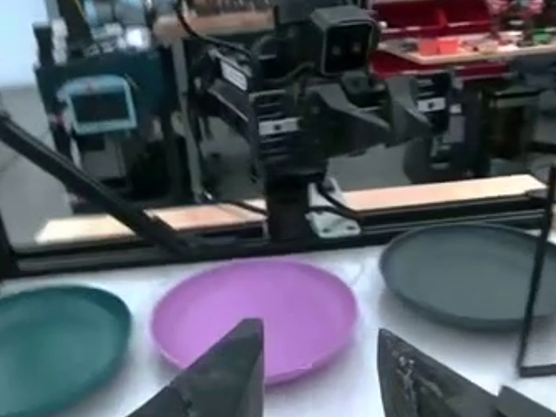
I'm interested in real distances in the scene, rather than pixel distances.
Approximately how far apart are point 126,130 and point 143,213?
6.740 feet

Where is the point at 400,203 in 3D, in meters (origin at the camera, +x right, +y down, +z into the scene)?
(0.170, -0.006, 0.759)

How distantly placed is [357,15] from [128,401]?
0.366 meters

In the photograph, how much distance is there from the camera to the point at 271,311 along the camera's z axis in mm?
530

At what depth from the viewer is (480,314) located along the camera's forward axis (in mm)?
497

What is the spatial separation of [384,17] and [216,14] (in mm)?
1709

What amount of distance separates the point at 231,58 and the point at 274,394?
0.428 m

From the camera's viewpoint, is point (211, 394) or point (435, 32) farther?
point (435, 32)

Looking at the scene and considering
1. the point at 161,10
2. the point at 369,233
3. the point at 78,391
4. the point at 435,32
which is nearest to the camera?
the point at 78,391

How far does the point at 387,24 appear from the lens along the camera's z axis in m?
3.981

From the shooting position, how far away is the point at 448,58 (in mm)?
2730

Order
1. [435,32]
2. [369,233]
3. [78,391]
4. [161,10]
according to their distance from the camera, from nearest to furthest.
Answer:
1. [78,391]
2. [369,233]
3. [161,10]
4. [435,32]

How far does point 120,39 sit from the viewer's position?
2473 millimetres

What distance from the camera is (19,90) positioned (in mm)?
5080

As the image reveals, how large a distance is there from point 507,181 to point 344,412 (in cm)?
52.6

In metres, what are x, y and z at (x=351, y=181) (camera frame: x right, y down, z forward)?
(0.410, -0.146, 3.089)

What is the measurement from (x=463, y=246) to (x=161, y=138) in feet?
8.011

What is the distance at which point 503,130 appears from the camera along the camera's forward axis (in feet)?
9.293

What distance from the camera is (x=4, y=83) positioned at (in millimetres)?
5040

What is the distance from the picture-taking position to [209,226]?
695 millimetres

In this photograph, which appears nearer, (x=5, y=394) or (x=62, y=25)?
(x=5, y=394)

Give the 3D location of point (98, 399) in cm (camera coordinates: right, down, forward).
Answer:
(-14.9, 15.8, 43.0)

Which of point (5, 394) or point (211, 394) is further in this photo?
point (5, 394)
